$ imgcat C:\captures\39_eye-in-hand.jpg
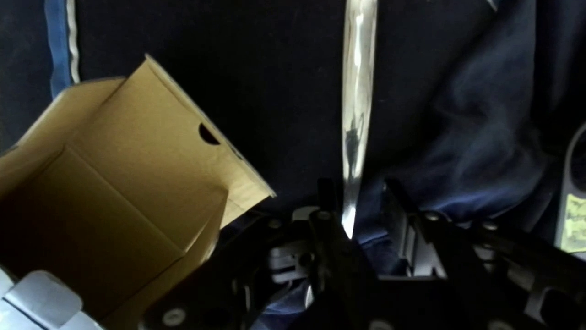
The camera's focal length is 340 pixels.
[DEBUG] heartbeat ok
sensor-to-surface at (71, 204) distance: 18 centimetres
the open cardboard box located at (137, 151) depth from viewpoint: 17 centimetres
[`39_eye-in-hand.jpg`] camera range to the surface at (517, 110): 19 centimetres
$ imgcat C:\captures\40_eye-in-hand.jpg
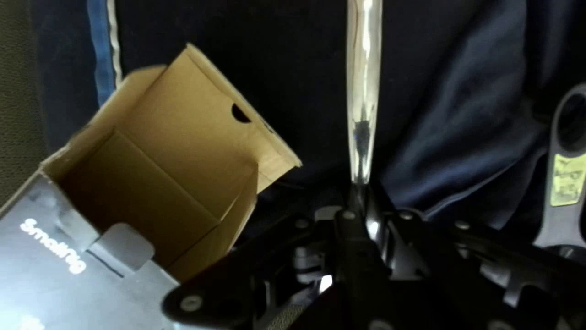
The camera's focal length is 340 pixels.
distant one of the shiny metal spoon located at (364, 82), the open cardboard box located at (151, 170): the open cardboard box
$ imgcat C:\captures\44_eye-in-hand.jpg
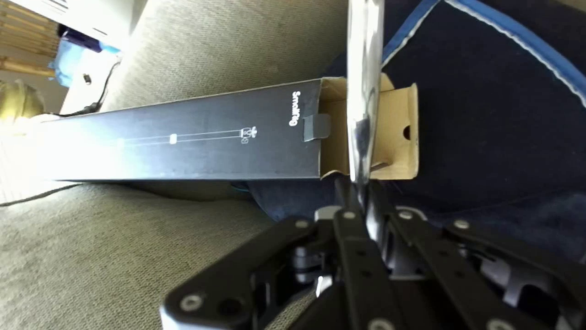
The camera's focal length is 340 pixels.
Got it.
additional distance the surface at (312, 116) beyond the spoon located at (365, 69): 12 centimetres
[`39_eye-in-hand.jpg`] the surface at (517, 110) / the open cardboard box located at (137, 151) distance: 21 centimetres
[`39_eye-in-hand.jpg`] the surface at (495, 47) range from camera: 17 centimetres
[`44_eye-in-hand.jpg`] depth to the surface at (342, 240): 10 centimetres
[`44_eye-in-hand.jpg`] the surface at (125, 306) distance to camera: 31 centimetres
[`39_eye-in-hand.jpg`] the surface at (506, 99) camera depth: 18 centimetres
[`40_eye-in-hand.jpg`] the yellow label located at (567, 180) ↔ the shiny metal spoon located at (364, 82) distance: 11 centimetres
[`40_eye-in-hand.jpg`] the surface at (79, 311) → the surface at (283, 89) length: 15 centimetres
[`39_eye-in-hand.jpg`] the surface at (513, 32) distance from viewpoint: 17 centimetres
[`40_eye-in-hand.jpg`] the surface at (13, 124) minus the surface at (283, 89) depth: 9 centimetres
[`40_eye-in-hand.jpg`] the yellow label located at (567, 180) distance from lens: 16 centimetres
